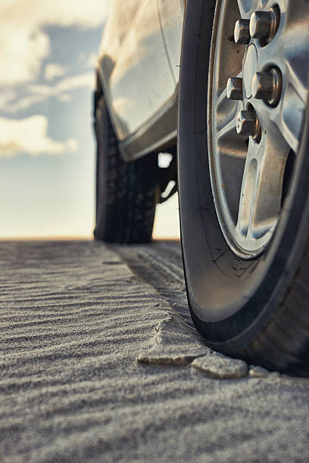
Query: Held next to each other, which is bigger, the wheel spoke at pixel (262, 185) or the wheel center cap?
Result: The wheel spoke, in real size.
